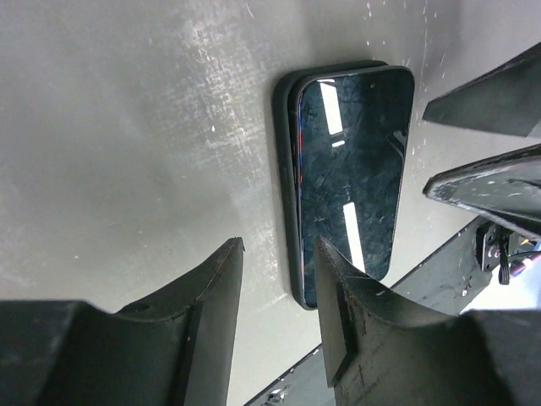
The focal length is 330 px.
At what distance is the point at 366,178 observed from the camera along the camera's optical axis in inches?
7.51

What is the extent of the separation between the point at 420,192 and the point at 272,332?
0.510 feet

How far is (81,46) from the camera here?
0.385ft

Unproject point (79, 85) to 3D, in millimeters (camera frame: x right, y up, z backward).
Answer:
(-73, 44, -121)

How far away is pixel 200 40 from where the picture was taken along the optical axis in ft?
0.451

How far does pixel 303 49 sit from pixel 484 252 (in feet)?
0.978

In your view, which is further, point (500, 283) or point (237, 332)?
point (500, 283)

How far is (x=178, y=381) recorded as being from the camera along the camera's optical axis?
0.066 meters

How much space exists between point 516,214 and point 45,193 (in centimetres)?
20.8

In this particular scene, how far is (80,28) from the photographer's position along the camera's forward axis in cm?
11.6

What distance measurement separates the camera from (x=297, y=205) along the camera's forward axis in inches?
7.08

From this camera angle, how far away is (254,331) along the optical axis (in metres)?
0.216

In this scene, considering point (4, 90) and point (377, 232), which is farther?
point (377, 232)

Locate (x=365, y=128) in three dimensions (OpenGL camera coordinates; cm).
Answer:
(4.8, 4.0, -17.4)

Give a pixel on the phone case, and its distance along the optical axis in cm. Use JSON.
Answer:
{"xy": [282, 169], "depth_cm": 17.6}

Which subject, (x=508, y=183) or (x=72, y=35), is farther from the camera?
(x=508, y=183)

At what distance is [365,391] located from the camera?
6.9cm

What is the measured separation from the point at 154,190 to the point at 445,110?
0.179 meters
